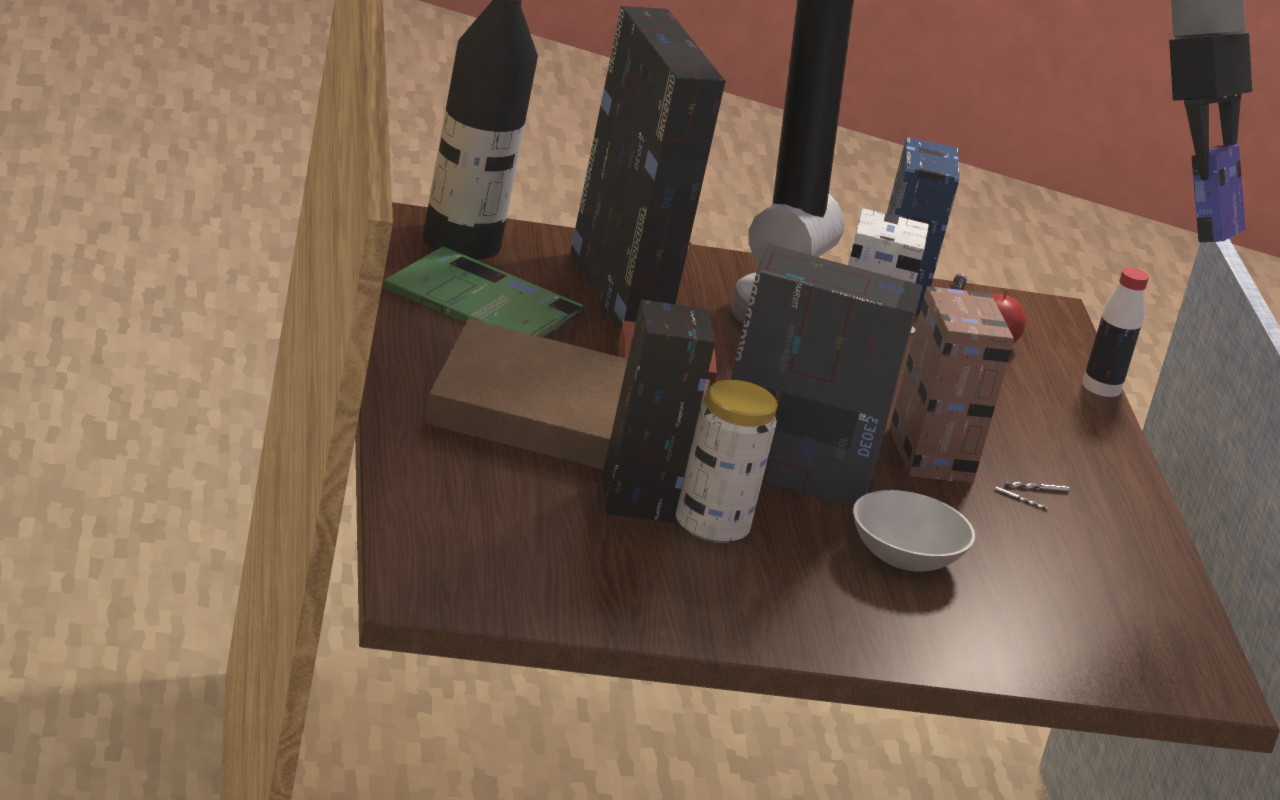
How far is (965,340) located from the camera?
125.49 inches

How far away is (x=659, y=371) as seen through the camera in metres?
2.998

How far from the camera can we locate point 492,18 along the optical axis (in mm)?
3398

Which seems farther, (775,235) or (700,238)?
(700,238)

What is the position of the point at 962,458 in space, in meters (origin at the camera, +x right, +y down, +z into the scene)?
(0.330, 0.060, 3.255)

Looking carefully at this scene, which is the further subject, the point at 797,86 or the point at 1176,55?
the point at 797,86

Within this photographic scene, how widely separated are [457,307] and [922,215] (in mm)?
552

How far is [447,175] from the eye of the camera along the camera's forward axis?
136.55 inches

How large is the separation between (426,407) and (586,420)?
16.5cm

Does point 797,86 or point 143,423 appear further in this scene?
point 143,423

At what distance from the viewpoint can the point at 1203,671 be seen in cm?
302.7

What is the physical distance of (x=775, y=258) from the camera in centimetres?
312.4

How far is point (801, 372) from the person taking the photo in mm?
3125

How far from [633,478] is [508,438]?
160mm

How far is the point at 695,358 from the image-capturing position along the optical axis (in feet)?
9.822

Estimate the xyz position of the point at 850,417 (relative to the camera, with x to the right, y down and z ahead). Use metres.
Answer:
(0.207, 0.017, 3.135)

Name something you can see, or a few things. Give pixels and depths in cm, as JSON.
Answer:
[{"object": "box", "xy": [529, 393], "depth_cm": 317.9}, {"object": "book", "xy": [481, 294], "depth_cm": 341.3}]

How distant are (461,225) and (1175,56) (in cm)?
81.0
